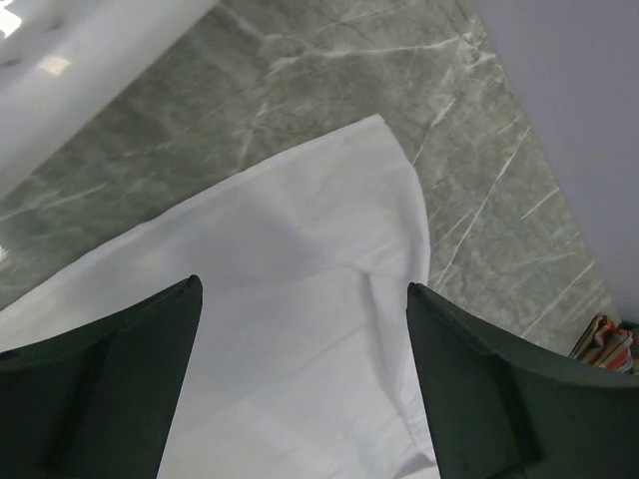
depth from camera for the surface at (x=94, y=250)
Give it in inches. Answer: 9.0 in.
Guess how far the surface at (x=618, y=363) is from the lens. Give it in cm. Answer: 52.1 cm.
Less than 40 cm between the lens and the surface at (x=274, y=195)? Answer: Yes.
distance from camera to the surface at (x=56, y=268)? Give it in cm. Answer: 22.1 cm.
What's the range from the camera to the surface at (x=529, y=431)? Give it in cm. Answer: 6.3 cm.
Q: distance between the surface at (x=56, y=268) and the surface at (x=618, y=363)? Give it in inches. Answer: 25.5 in.
